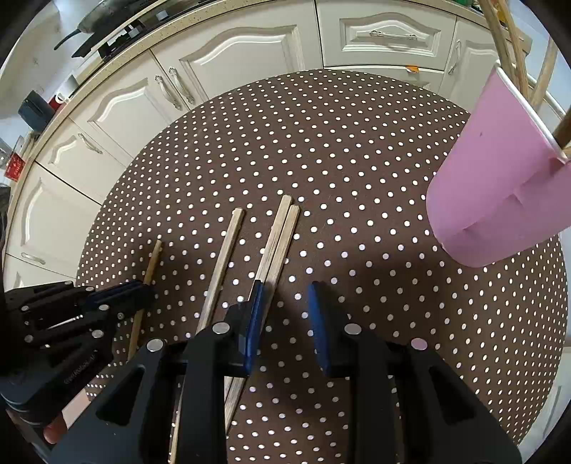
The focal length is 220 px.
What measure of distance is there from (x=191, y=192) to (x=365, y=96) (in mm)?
182

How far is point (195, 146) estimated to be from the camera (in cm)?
18.6

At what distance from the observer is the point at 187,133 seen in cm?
19.7

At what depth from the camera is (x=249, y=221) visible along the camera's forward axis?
0.148 metres

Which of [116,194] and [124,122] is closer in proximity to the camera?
[116,194]

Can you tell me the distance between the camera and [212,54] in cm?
37.8

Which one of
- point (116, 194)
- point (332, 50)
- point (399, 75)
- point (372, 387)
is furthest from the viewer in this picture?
point (399, 75)

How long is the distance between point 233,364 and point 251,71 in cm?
60.1

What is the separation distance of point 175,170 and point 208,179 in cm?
4.5

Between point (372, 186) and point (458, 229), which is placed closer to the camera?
point (458, 229)

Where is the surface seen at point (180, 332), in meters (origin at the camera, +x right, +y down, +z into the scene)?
(-0.073, 0.069, 0.130)

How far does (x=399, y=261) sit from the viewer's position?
12.0 cm

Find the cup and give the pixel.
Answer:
(500,189)

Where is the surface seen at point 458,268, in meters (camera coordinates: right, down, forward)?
(0.114, 0.023, 0.109)

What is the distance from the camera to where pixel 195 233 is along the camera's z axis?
0.505 ft

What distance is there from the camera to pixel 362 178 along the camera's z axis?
142mm

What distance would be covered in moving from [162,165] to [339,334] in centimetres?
21.0

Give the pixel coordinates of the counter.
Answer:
(132, 51)

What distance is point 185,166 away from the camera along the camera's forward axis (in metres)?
0.180
